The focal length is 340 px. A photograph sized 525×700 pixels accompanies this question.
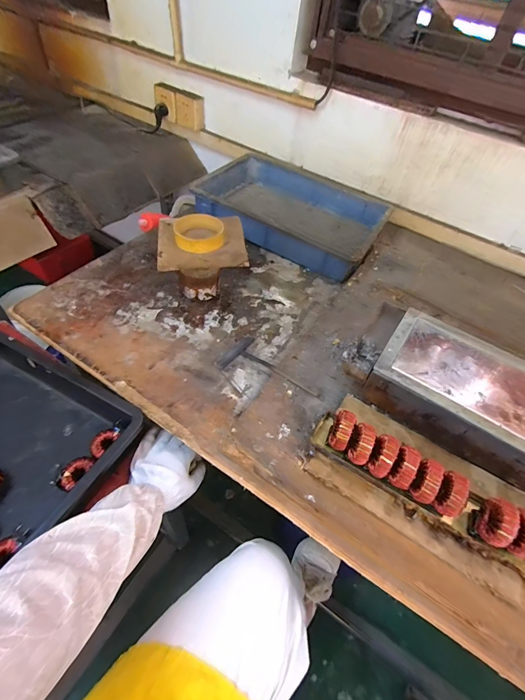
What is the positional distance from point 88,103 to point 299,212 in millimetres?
862

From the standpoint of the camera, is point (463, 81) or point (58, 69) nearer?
point (463, 81)

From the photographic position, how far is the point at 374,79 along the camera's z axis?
761mm

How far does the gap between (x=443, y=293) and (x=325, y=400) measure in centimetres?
40.7

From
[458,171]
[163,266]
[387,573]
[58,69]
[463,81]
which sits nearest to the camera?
[387,573]

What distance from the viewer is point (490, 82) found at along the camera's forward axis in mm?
676

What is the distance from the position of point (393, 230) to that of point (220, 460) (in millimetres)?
767

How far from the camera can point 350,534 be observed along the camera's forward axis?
42.3cm

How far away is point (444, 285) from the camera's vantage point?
0.741 meters

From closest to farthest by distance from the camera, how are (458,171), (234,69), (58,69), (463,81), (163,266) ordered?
(163,266)
(463,81)
(458,171)
(234,69)
(58,69)

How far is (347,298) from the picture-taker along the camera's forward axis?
685 millimetres

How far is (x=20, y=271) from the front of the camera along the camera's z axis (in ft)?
2.768

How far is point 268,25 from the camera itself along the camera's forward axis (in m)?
0.804

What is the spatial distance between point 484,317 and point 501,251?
0.842 feet

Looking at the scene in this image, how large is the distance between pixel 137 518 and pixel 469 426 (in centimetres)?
43.7

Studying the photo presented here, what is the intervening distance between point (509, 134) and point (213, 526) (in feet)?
4.274

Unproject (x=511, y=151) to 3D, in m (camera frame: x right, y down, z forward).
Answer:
(0.533, -0.425, 0.723)

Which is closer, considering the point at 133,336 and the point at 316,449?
the point at 316,449

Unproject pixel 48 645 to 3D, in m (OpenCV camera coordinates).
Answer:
(-0.168, 0.232, 0.265)

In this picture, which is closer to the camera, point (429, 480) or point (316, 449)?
point (429, 480)

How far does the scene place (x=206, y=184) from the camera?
0.818m

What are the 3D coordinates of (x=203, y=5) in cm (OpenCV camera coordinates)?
(-14.3, -83.8, 82.0)

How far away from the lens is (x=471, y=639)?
375 mm
